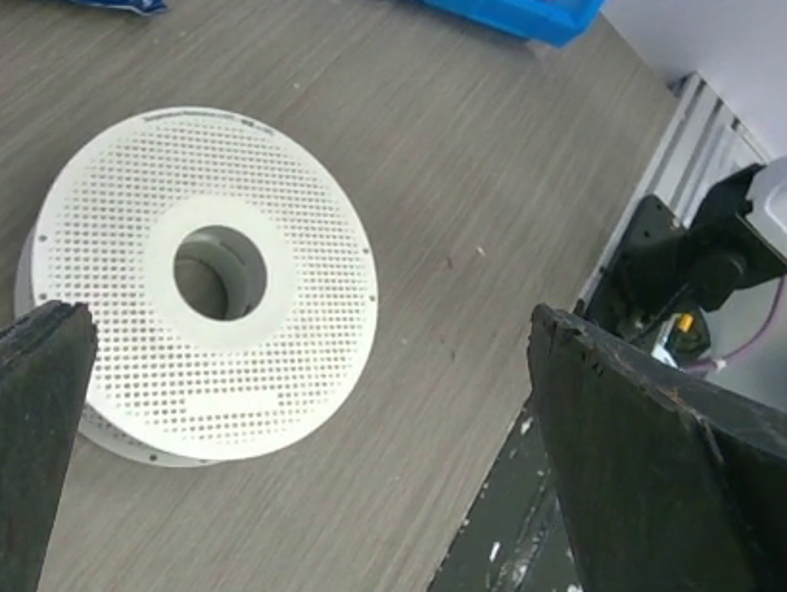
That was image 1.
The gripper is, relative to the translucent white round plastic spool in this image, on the right.
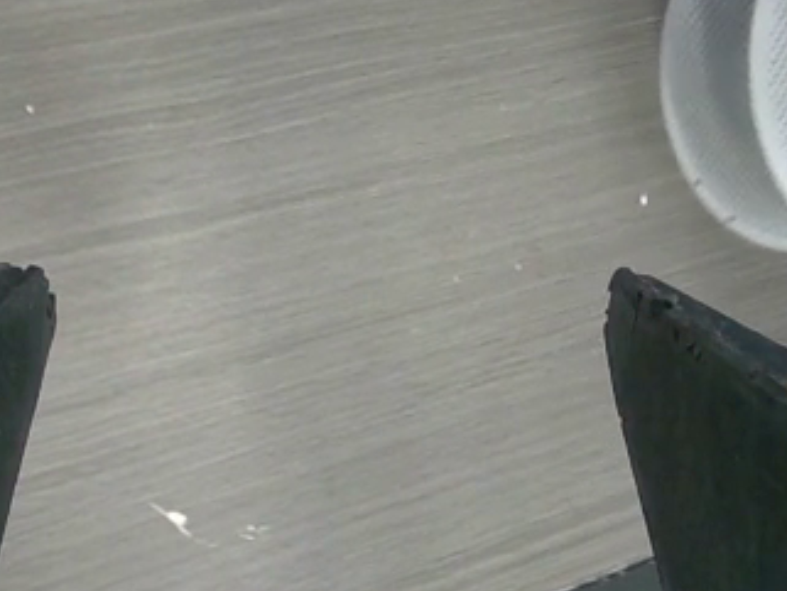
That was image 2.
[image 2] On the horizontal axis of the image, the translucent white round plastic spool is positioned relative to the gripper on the right.
